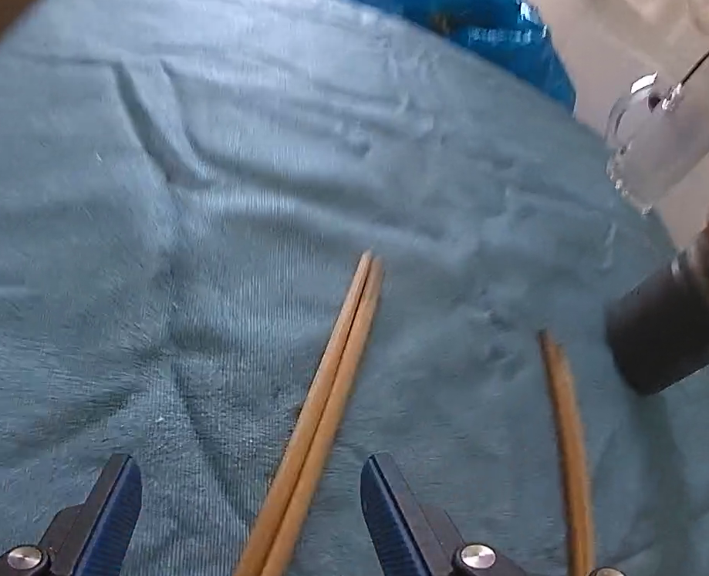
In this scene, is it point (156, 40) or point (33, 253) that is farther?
point (156, 40)

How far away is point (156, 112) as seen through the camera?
224 millimetres

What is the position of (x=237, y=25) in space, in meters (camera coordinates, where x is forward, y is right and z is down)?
(0.313, -0.077, -0.202)

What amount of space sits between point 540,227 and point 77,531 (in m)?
0.336

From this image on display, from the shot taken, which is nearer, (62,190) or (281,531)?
(281,531)

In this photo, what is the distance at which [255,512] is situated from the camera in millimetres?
142

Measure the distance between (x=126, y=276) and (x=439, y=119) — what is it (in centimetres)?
27.0

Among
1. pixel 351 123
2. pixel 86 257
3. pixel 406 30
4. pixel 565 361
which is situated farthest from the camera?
pixel 406 30

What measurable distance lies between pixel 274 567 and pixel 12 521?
0.085 m

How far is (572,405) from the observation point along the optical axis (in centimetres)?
24.2

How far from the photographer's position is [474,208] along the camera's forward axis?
0.299 m

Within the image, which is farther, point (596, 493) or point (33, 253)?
point (596, 493)

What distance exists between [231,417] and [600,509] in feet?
0.683

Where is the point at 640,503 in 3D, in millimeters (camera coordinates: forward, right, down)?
(238, 190, 124)

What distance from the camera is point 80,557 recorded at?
0.207 feet

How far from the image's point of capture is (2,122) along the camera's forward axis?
0.178 meters

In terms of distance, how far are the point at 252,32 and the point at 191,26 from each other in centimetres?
4.6

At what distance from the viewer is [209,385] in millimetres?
159

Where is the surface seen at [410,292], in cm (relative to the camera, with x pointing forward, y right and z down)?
(22.9, 2.7, 0.2)

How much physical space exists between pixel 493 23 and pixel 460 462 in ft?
2.457

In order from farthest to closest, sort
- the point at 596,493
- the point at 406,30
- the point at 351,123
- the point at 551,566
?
the point at 406,30 > the point at 351,123 > the point at 596,493 > the point at 551,566

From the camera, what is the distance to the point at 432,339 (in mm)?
220

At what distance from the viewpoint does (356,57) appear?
35.3cm
